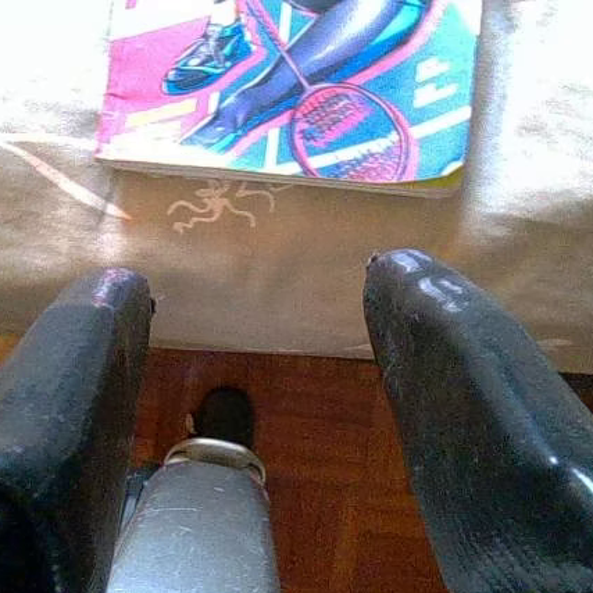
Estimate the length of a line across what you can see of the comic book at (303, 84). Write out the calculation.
Physical size ≈ 15.3 cm
Edges: (108, 68), (471, 99)
Size in the image = sqrt((471 - 108)^2 + (99 - 68)^2) = 364 px
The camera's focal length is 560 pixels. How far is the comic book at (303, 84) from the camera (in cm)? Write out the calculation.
Depth = focal length * physical size / size in the image = 560 * 15.3 / 364 = 23.5 cm
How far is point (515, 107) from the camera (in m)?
0.23
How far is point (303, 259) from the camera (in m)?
0.26
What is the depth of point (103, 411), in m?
0.07
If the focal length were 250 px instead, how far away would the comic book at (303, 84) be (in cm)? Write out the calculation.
Depth = focal length * physical size / size in the image = 250 * 15.3 / 364 = 10.5 cm
